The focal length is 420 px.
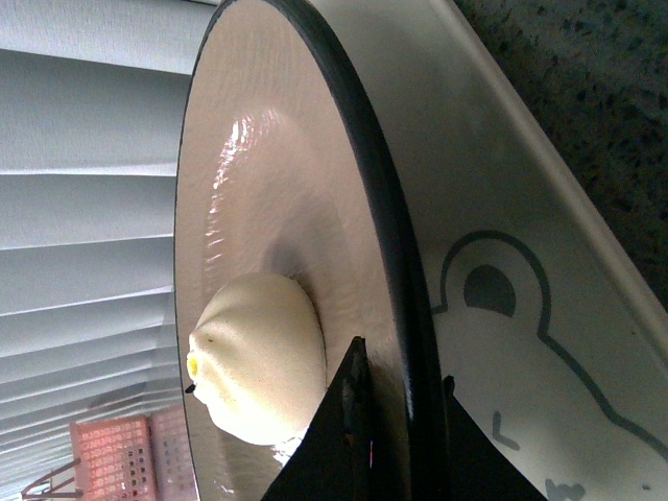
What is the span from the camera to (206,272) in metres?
0.24

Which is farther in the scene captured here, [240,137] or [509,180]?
[240,137]

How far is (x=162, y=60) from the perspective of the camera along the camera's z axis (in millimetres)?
252

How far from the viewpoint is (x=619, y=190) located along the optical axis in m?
0.08

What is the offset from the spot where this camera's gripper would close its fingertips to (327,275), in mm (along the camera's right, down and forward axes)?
(-10, -16, 36)

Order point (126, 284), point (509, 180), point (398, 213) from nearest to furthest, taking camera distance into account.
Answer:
point (398, 213) < point (509, 180) < point (126, 284)

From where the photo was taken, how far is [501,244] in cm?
10.1

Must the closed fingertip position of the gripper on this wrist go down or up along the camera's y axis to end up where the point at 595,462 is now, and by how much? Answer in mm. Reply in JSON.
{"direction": "down", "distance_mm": 21}

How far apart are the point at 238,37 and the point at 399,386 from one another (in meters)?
0.12

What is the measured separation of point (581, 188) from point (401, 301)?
5.4 cm

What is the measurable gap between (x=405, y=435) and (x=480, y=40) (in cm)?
9.8

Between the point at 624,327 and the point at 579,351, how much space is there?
0.036 feet

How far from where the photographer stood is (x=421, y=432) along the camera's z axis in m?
0.06

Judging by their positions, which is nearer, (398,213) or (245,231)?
(398,213)

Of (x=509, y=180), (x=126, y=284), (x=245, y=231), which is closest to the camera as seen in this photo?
(x=509, y=180)

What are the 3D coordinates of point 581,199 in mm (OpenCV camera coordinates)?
(51, -11, 85)

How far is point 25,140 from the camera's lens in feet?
0.94

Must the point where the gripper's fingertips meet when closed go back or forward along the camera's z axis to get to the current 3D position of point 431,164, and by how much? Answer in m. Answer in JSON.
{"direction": "forward", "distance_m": 0.018}

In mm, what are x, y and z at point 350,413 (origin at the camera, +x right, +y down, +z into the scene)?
(3, 27, 71)

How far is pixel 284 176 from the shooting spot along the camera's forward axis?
0.16m

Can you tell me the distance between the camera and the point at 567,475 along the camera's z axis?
9.2cm

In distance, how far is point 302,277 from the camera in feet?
0.51

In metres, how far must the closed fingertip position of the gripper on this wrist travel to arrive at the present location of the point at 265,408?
0.05

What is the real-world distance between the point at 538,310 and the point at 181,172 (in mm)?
198

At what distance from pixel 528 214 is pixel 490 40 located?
0.05 m

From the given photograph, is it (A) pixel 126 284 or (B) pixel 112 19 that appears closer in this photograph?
(B) pixel 112 19

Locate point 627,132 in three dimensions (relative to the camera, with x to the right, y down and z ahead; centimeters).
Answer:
(5.7, -2.4, 8.0)
